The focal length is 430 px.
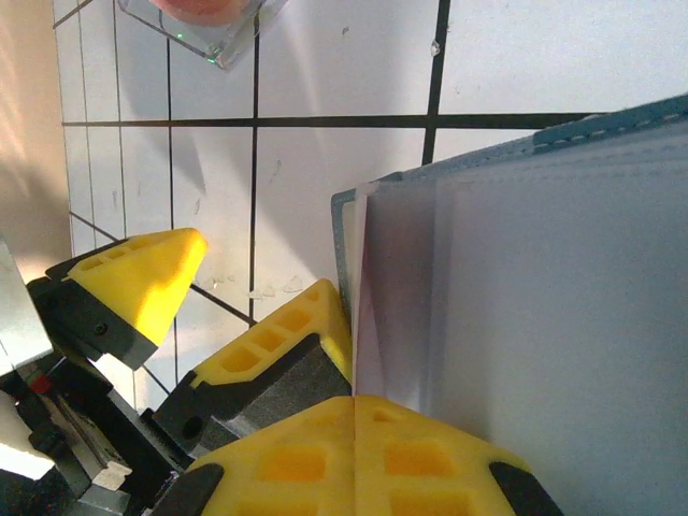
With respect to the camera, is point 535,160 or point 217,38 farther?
point 217,38

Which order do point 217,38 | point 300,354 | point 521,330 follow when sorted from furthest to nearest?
point 217,38
point 300,354
point 521,330

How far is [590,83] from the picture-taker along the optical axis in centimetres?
9.8

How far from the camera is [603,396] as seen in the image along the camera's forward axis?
0.093m

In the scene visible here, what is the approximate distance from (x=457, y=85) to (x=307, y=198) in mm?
77

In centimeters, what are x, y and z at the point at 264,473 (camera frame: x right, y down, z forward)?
(-1.2, 3.3, 6.6)

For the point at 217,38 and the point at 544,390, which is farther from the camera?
the point at 217,38

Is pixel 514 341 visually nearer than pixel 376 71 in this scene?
Yes

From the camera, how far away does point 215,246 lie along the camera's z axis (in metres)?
0.243

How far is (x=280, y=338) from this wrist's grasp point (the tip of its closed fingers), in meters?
0.050

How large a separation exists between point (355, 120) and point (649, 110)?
90mm

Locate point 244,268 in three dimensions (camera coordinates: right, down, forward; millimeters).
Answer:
(-52, 3, 221)

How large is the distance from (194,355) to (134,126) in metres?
0.175

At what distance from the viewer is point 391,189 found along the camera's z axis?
13.8 cm

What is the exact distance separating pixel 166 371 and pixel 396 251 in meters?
0.257

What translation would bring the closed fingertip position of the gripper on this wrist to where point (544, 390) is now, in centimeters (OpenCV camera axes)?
(4.8, -0.3, 1.1)

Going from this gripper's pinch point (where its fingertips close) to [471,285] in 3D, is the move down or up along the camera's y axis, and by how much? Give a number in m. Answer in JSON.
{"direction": "up", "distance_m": 0.028}

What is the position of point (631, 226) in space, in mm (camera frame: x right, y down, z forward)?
(60, -7, 87)

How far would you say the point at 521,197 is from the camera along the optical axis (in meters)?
0.105

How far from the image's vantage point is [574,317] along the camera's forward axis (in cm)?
9.7

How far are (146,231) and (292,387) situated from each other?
0.245 m

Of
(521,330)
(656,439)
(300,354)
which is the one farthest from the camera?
(300,354)

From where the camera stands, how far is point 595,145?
0.095 meters

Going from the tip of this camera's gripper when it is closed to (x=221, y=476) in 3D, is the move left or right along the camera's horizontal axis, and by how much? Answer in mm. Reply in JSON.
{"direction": "left", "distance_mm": 20}

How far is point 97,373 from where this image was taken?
15.8 cm

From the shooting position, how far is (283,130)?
0.604ft

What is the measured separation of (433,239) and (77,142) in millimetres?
452
